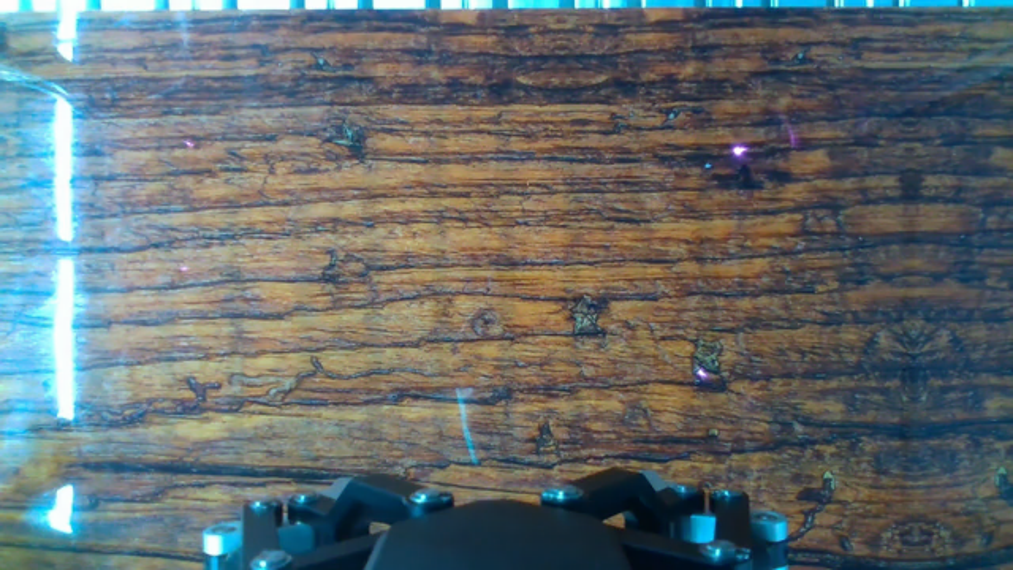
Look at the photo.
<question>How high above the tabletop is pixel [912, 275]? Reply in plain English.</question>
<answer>Its height is 0.000 meters.</answer>
